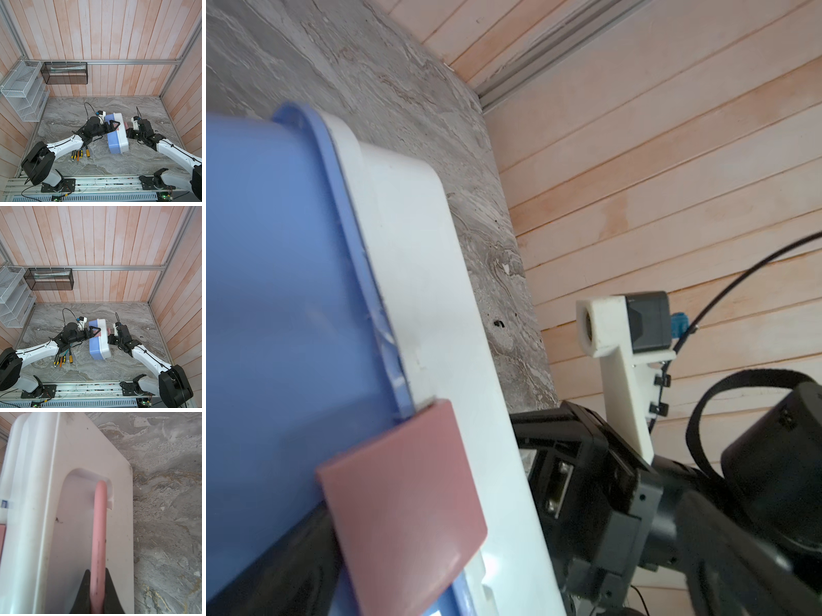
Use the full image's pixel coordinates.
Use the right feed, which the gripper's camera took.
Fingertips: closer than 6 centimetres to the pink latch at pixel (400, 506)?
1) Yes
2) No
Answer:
1
